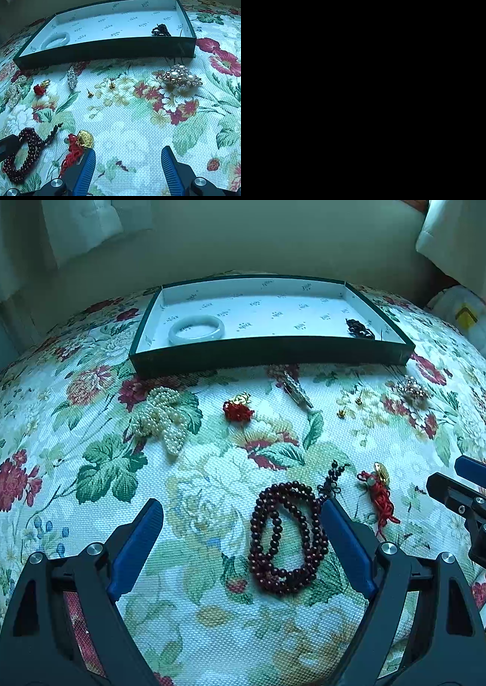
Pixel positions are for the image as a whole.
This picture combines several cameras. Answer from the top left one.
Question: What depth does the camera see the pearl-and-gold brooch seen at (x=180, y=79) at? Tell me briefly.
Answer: Approximately 17.4 cm.

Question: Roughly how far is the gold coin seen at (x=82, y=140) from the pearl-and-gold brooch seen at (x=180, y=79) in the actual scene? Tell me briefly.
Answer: Straight line: 12.7 cm.

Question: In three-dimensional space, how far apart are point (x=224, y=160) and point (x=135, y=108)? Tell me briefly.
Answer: Just about 11.2 cm.

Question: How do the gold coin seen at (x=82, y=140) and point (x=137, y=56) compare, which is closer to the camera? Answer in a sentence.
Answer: I'd say the gold coin seen at (x=82, y=140).

